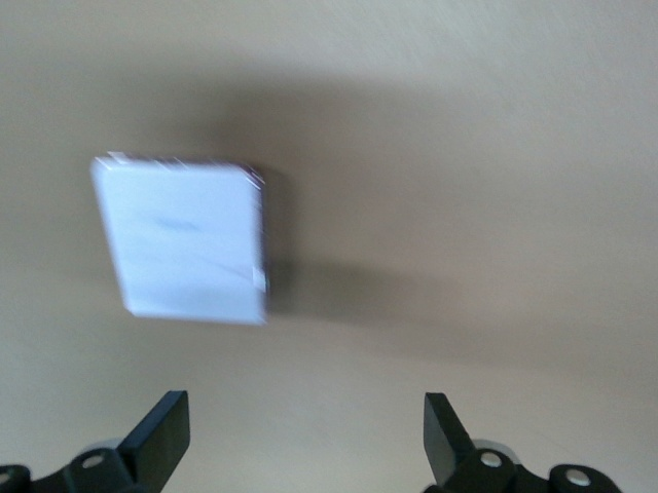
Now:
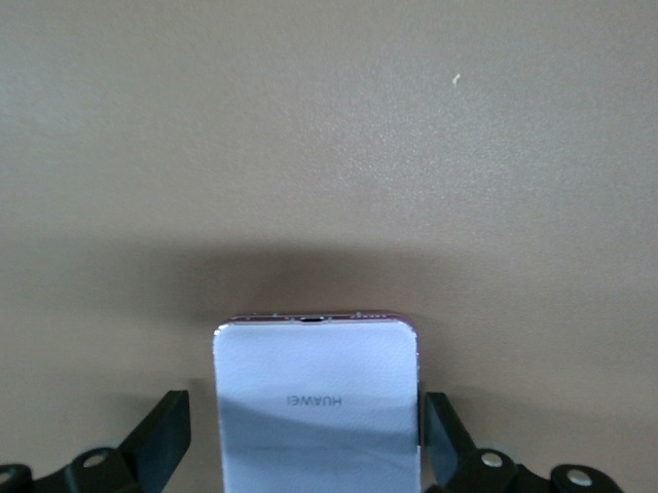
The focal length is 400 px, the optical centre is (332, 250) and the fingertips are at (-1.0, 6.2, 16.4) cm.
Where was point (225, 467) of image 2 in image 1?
[121, 267]
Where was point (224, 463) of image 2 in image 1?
[119, 263]
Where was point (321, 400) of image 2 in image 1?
[182, 225]
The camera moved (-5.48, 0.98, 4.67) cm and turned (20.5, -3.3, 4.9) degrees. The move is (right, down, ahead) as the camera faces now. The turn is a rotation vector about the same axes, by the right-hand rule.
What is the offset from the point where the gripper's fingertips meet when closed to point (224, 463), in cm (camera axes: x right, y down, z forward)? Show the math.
In image 1: (119, 263)
Lens distortion: small
With the camera's turn undone = (119, 263) rotated by (-20.5, 3.3, -4.9) degrees = (139, 431)
Parallax in x = 139 - 224 = -85 px
Pixels from centre = 139 - 332 = -193 px
Depth = (focal length * move right - pixels from centre * move ahead) / parallax = (400 * (-5.48) - (-193) * 4.67) / (-85) = (-2192 - (-901.31)) / (-85) = -1290.69 / (-85) = 15.2 cm
Right of the camera = (x - centre x) * depth / focal length = (224 - 332) * 15.2 / 400 = -4.1 cm
Down from the camera = (y - centre y) * depth / focal length = (463 - 250) * 15.2 / 400 = 8.1 cm
Offset = (right, down, depth) - fingertips = (-4.1, 8.1, 15.2) - (-1.0, 6.2, 16.4) = (-3.1, 1.9, -1.2) cm
Between the fingers? maybe
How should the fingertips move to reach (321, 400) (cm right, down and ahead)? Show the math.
In image 1: (182, 225)
Lens distortion: small
With the camera's turn undone = (182, 225) rotated by (-20.5, 3.3, -4.9) degrees = (206, 383)
Parallax in x = 206 - 321 = -115 px
Pixels from centre = 206 - 332 = -126 px
Depth = (focal length * move right - pixels from centre * move ahead) / parallax = (400 * (-5.48) - (-126) * 4.67) / (-115) = (-2192 - (-588.42)) / (-115) = -1603.58 / (-115) = 13.9 cm
Right of the camera = (x - centre x) * depth / focal length = (321 - 332) * 13.9 / 400 = -0.4 cm
Down from the camera = (y - centre y) * depth / focal length = (400 - 250) * 13.9 / 400 = 5.2 cm
Offset = (right, down, depth) - fingertips = (-0.4, 5.2, 13.9) - (-1.0, 6.2, 16.4) = (0.6, -1.0, -2.5) cm
Between the fingers? maybe
